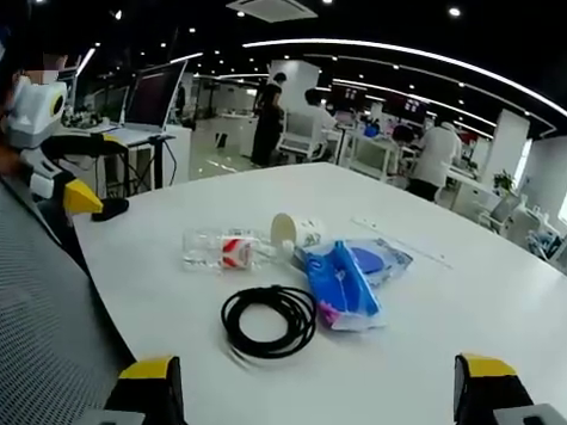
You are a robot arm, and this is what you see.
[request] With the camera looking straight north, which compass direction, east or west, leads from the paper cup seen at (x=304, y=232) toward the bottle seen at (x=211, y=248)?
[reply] West.
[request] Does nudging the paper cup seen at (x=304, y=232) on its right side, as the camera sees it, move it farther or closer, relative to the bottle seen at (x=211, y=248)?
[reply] Closer.
